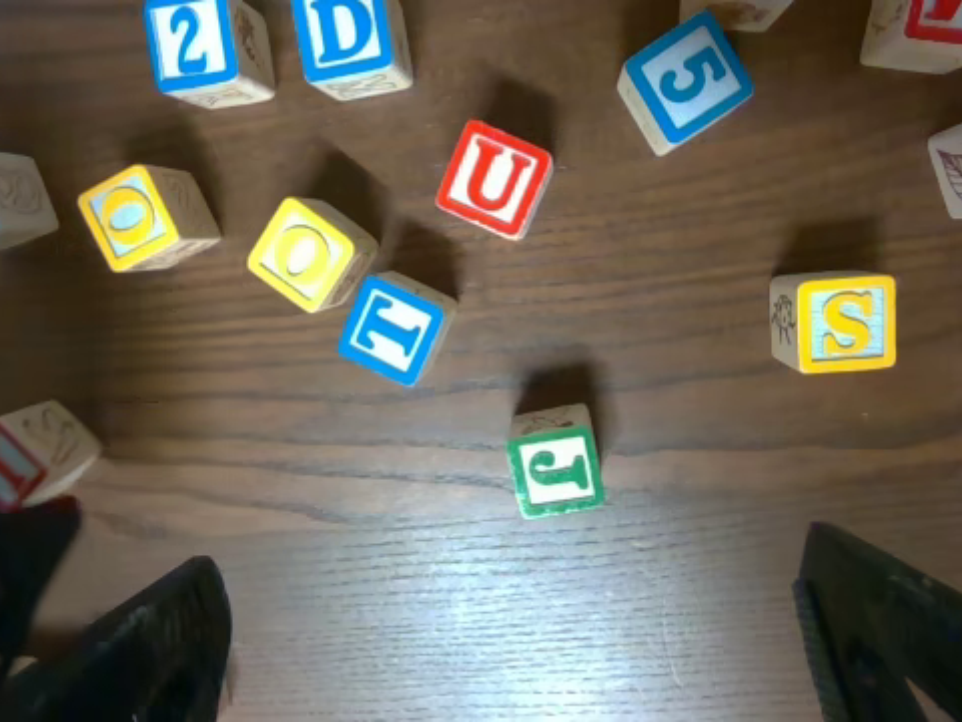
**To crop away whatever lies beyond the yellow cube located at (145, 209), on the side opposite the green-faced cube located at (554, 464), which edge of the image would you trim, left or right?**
left

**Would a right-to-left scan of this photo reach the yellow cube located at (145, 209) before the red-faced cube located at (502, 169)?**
no

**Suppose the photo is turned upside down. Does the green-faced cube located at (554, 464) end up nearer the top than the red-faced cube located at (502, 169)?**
yes

